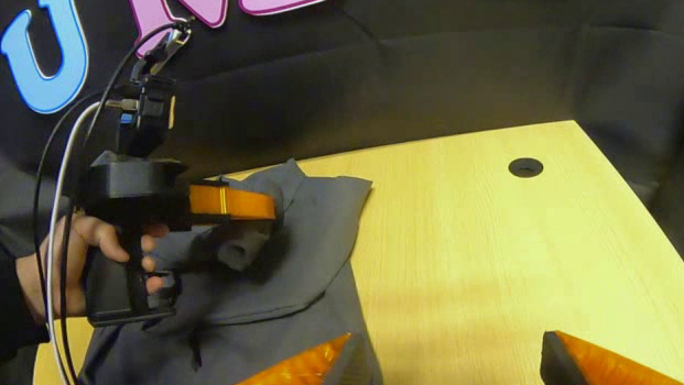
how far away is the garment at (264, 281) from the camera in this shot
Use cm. ~47.4 cm
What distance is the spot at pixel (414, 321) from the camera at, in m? ~0.363 m
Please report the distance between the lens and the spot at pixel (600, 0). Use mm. ~366 mm
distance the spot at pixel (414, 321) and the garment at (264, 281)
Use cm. ~21.8 cm
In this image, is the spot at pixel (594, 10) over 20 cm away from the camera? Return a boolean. true
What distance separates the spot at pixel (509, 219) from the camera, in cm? ~43.7 cm
